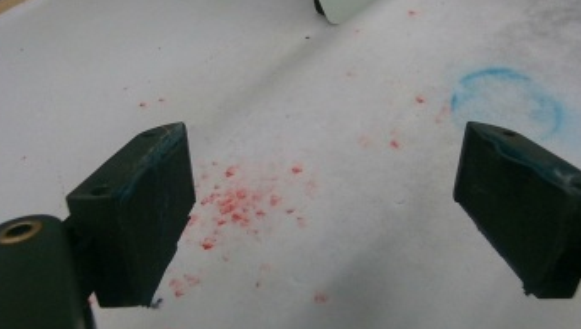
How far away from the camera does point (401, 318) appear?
0.403 ft

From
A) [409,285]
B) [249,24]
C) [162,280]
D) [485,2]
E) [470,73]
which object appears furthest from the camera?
[249,24]

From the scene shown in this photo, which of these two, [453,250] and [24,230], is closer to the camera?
[24,230]

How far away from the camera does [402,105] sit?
0.177 metres

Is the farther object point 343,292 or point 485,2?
point 485,2

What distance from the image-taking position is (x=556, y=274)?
74 mm

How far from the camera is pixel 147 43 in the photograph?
0.259 metres

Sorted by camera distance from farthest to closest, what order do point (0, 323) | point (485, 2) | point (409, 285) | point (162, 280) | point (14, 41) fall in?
point (14, 41) > point (485, 2) > point (162, 280) > point (409, 285) > point (0, 323)

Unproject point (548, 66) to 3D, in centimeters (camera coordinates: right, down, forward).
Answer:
(12.4, -4.7, 17.0)

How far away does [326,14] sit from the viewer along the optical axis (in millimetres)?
221

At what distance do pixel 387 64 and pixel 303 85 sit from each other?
4.7cm

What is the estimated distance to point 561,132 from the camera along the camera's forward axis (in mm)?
149

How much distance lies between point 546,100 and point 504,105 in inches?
0.71

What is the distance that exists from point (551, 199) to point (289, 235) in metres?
0.097

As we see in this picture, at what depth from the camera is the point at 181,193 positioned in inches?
3.87

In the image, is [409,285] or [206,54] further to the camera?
[206,54]

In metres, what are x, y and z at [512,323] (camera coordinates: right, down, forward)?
(0.072, 0.051, 0.114)

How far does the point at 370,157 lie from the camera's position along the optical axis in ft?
0.535

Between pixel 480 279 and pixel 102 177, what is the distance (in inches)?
4.76

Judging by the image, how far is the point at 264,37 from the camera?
0.766ft

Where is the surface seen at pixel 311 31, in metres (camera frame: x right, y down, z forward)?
(0.013, -0.082, 0.227)

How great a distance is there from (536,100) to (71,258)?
0.601ft
